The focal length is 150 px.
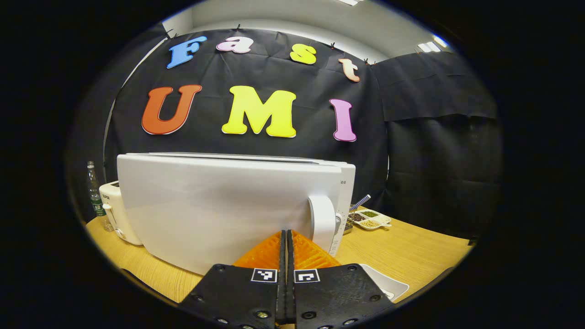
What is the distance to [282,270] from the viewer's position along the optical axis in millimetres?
70

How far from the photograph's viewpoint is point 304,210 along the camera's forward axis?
14.9 cm

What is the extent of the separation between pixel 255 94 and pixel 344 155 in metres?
0.568

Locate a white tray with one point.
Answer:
(388,286)

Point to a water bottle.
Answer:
[95, 196]

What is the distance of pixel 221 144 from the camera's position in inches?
21.98

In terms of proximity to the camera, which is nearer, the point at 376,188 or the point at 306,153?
the point at 306,153

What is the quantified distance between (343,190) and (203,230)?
20.1 centimetres

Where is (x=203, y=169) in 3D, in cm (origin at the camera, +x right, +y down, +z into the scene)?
(-8.5, 0.4, 12.4)

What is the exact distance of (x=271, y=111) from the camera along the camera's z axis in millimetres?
630

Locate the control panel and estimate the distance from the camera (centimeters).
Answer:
(348,201), 21.7 centimeters

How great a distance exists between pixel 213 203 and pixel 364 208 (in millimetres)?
629

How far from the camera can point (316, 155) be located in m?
0.679

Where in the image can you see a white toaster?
(112,209)

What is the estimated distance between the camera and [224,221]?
0.430 ft

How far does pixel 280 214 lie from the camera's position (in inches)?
5.66

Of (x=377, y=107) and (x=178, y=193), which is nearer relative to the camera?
(x=178, y=193)

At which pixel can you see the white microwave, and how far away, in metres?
(219, 206), 0.129 metres

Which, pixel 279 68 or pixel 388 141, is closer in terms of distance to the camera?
pixel 279 68

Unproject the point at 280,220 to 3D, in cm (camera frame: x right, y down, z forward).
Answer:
(-1.0, 6.5, 14.4)

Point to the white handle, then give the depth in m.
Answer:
(322,222), 0.128 m

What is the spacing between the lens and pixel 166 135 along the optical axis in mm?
448
